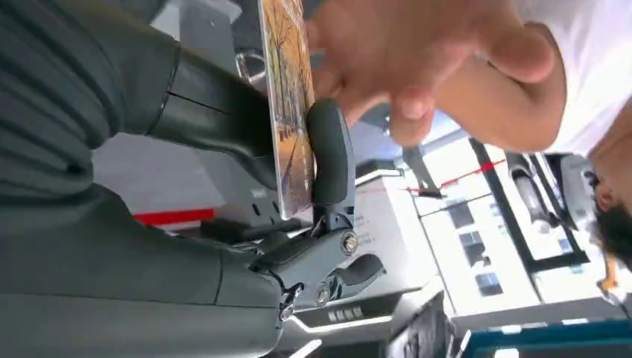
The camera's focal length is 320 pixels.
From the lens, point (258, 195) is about 1.21 m away.
